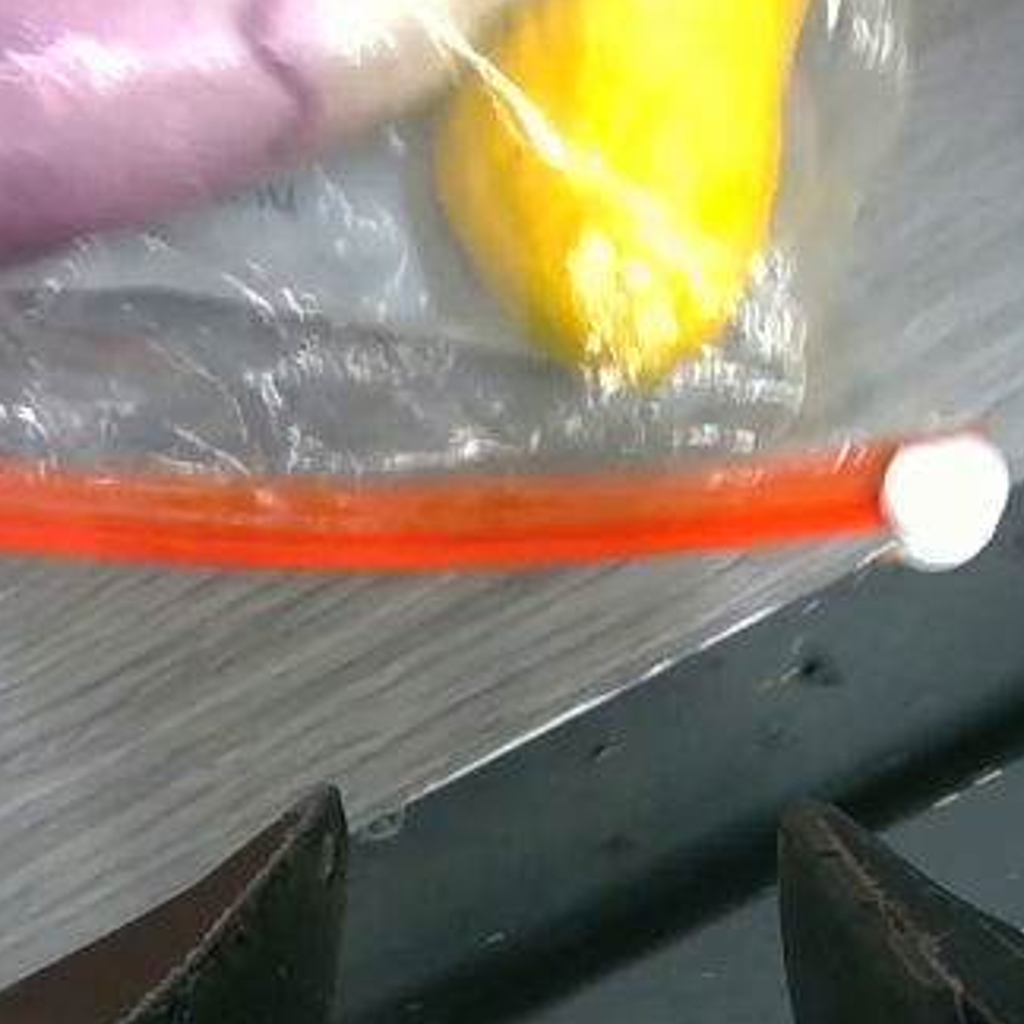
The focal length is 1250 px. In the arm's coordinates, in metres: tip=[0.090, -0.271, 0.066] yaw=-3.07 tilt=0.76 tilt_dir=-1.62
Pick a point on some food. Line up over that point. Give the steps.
Food: at (611, 146)
Where the gripper would land: (539, 750)
Error right in the image ≈ 0.007 m
Error up in the image ≈ 0.084 m
Image right, in the arm's axes = (cos(yaw), sin(yaw)) = (cos(-3.07), sin(-3.07)) = (-0.997, -0.072)
Image up, in the arm's axes = (-sin(yaw), cos(yaw)) = (0.072, -0.997)
Move = error right * image right + error up * image up = 0.007 * (-0.997, -0.072) + 0.084 * (0.072, -0.997) = (-0.001, -0.084) m
Target = tip + move = (0.090, -0.271) + (-0.001, -0.084) = (0.089, -0.355) m
Distance to move = sqrt((-0.001)^2 + (-0.084)^2) = 0.084 m
Lined up to begin with (within 0.02 m)? 0.084 >= 0.02, so no
